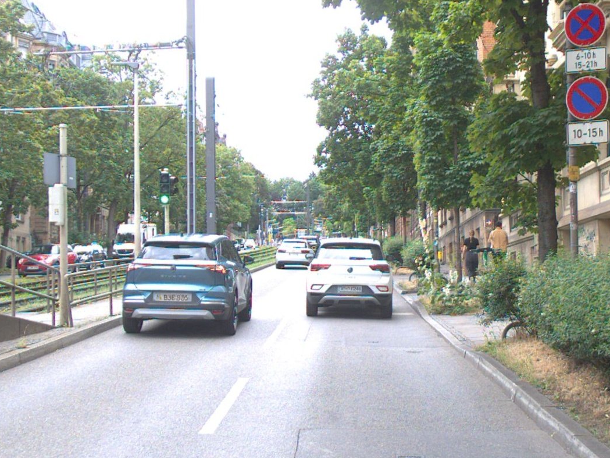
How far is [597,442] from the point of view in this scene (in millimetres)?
6440

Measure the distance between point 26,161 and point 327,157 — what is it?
14.1m

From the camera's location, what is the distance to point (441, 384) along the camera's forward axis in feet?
32.8

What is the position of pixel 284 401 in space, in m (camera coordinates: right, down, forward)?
(-0.19, 1.58, 9.09)

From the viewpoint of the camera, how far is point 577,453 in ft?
22.2

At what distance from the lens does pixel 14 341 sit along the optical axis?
12.5 meters

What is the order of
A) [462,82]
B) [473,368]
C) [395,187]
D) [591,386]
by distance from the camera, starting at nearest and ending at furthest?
1. [591,386]
2. [473,368]
3. [462,82]
4. [395,187]

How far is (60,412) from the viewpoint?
8399 mm

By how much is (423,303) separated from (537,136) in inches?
432

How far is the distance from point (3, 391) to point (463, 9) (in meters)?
8.07

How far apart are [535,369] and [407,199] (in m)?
28.0

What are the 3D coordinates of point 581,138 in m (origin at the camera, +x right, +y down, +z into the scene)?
(2.76, -0.86, 9.21)

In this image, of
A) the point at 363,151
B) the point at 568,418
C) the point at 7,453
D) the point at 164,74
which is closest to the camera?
the point at 7,453

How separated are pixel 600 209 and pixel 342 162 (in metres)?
27.5

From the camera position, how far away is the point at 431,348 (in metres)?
13.7

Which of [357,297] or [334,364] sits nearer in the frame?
[334,364]

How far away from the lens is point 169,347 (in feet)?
44.4

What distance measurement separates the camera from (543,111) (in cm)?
1062

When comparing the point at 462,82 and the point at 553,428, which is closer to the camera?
the point at 553,428

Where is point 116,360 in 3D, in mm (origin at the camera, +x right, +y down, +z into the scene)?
(-2369, 1575, 11973)

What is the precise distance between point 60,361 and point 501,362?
5.49 meters

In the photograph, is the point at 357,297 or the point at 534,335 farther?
the point at 357,297

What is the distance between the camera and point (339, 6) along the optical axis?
1214 cm
